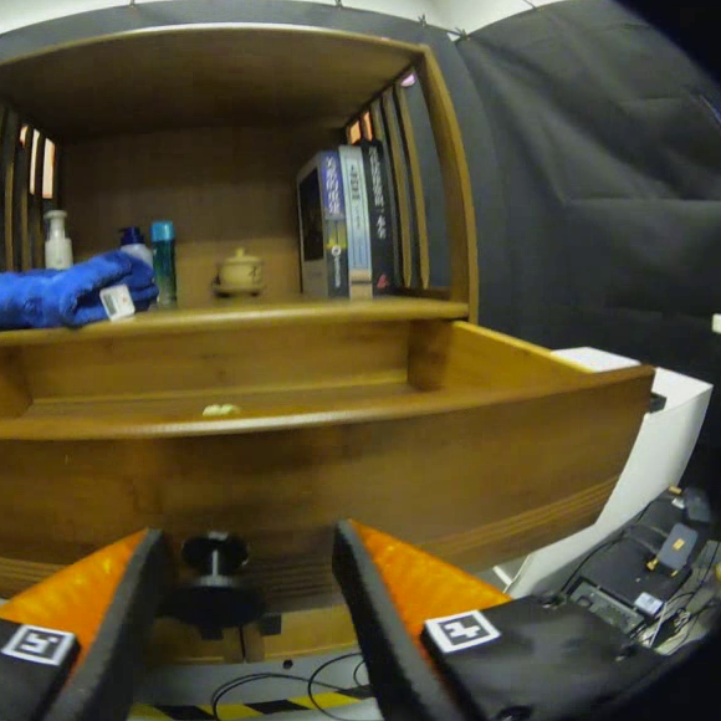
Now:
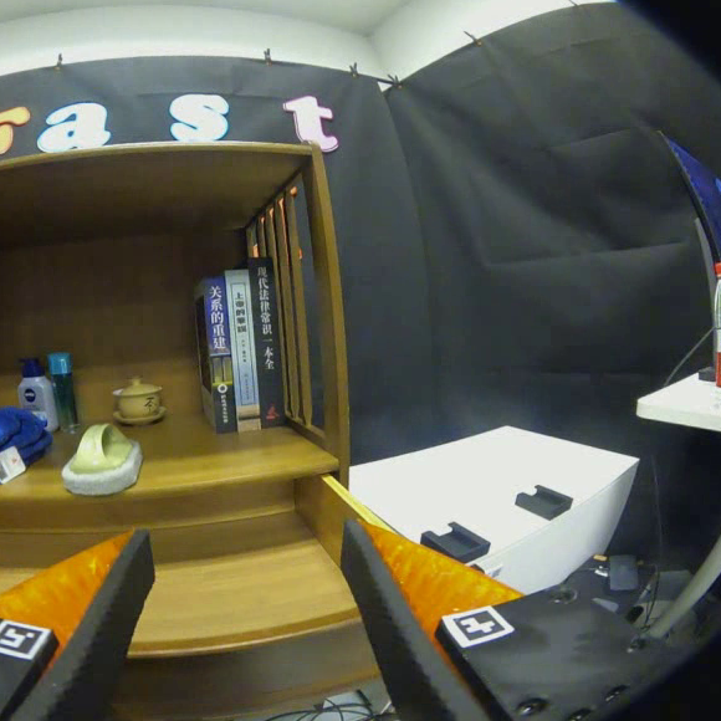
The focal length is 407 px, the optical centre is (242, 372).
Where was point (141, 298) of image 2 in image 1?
[244, 183]
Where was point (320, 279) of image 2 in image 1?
[439, 143]
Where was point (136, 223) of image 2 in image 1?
[244, 109]
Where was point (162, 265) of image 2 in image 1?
[265, 154]
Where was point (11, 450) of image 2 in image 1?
[122, 289]
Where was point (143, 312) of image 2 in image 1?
[246, 195]
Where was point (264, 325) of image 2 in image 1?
[376, 196]
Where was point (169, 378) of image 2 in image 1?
[269, 256]
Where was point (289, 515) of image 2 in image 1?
[397, 385]
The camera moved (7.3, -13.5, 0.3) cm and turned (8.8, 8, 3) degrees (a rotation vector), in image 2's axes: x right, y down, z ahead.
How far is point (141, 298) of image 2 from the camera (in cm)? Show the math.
In image 1: (244, 183)
Lens distortion: too large to triangulate
Depth ≈ 72.5 cm
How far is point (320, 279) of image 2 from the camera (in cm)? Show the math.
In image 1: (439, 143)
Lens distortion: too large to triangulate
Depth ≈ 41.8 cm
